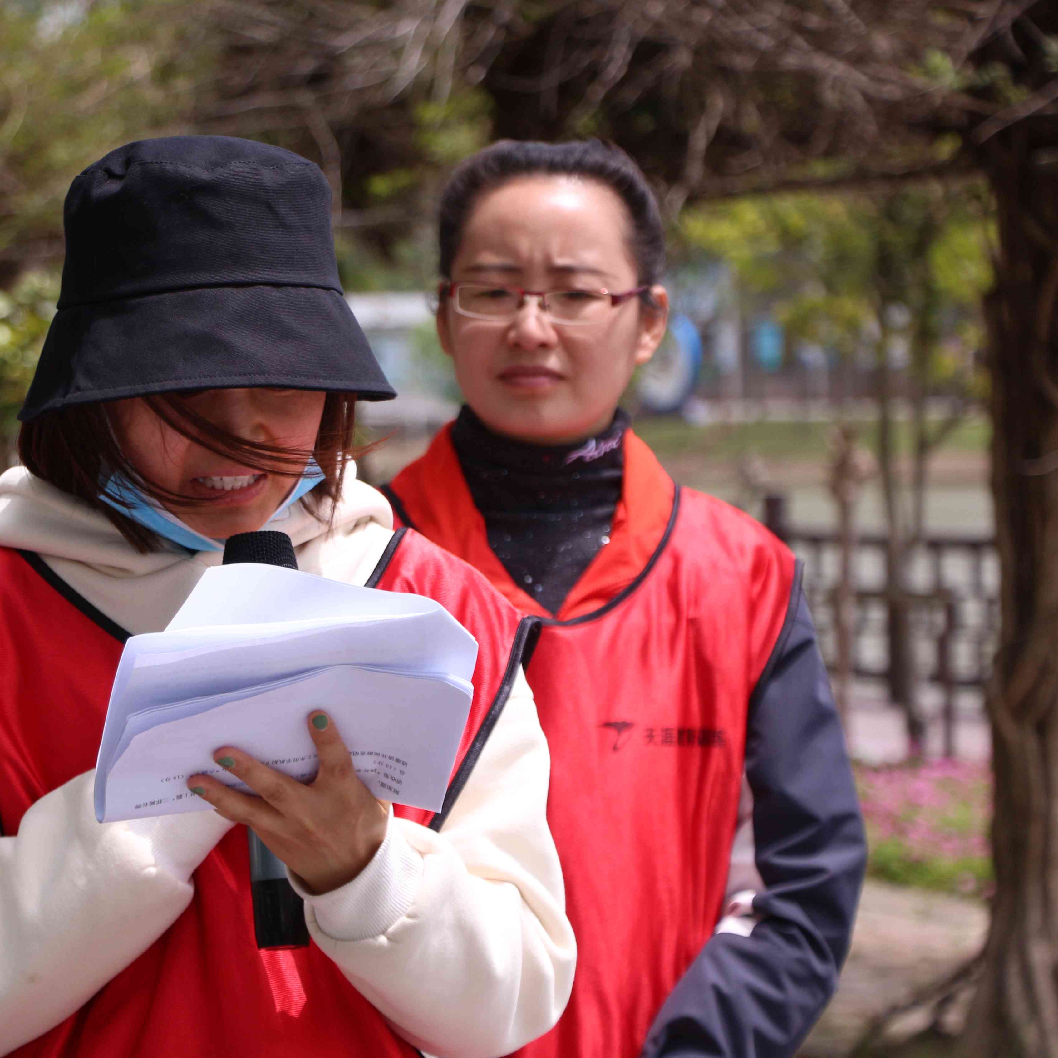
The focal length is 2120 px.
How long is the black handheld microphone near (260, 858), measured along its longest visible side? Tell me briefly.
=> Approximately 0.24 m.
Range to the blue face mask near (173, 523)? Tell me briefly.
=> Estimated at 1.29 m.
